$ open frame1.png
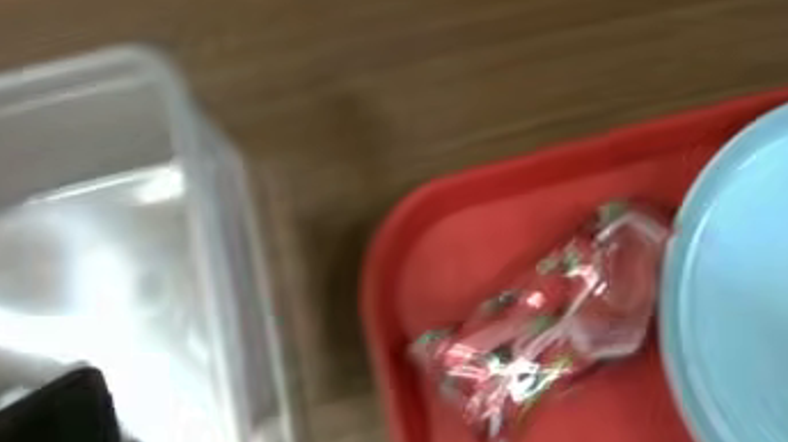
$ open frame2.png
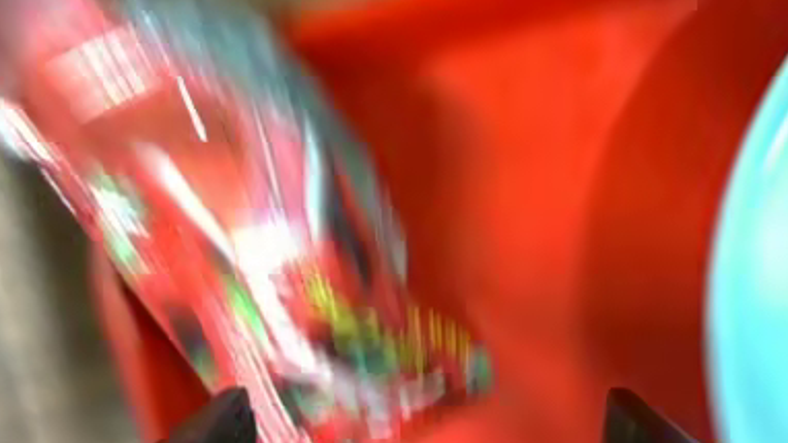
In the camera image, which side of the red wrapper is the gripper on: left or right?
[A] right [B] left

A

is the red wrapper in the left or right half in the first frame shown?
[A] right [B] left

A

